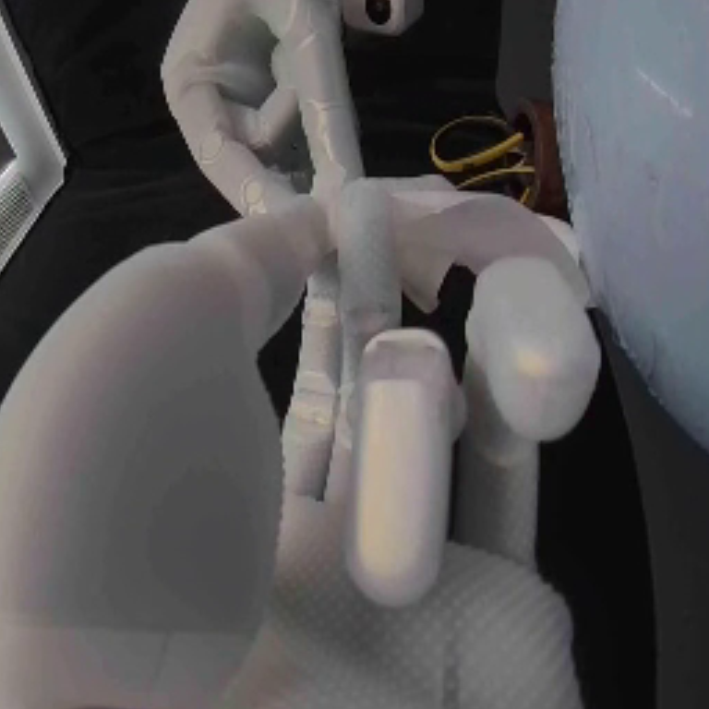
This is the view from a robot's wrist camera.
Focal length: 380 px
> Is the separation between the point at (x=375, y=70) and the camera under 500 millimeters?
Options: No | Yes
No
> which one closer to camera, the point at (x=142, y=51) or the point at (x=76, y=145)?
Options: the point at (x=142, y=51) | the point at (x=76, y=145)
the point at (x=142, y=51)
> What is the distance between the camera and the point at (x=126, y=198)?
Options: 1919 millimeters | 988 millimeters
988 millimeters
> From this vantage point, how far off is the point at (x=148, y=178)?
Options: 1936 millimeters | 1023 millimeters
1023 millimeters
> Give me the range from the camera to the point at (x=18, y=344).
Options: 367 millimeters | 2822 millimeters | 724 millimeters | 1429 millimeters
724 millimeters
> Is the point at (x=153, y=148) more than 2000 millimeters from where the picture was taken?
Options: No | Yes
No
